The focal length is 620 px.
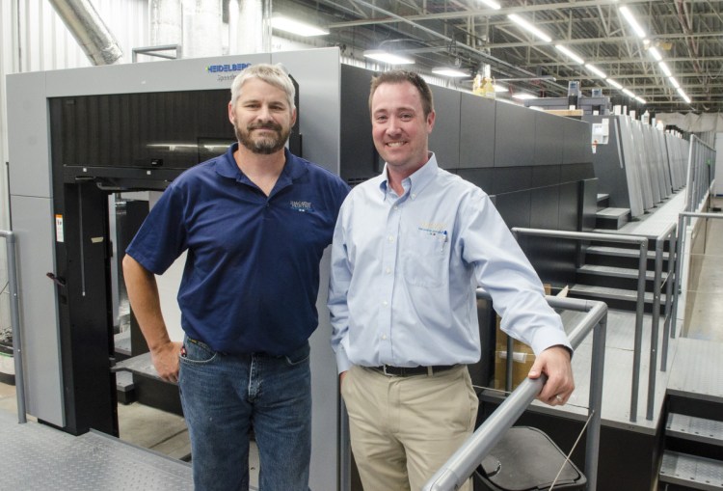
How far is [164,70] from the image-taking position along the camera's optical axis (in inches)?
110

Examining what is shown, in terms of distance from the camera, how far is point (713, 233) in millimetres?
15680

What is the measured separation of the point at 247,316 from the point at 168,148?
50.6 inches

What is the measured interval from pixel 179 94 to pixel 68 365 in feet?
5.62

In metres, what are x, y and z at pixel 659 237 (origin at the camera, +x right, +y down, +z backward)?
(1.74, -0.05, -3.61)

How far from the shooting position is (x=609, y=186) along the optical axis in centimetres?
916

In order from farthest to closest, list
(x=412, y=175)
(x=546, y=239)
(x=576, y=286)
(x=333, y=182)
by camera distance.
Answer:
1. (x=576, y=286)
2. (x=546, y=239)
3. (x=333, y=182)
4. (x=412, y=175)

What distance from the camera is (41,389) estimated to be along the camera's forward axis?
3.57 metres

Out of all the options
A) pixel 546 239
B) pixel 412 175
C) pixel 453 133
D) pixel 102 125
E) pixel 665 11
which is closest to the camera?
pixel 412 175

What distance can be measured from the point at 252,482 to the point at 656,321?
8.71 feet

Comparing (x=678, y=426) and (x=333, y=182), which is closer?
(x=333, y=182)

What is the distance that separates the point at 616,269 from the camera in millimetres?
6738

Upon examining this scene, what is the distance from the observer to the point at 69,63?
21.7ft

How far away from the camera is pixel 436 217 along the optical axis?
5.66 feet

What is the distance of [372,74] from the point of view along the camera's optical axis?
2801 mm

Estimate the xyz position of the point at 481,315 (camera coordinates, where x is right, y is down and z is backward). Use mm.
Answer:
(763, 447, -3928)

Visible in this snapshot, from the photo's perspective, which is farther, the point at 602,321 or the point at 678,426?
the point at 678,426

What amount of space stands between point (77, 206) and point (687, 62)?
22.2m

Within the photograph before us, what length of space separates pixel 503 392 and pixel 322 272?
61.6 inches

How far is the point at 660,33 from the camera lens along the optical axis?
14945 mm

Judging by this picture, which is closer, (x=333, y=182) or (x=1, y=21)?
(x=333, y=182)

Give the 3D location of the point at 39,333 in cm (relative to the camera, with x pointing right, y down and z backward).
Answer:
(-183, 50, -351)

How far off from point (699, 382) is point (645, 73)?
58.4 feet
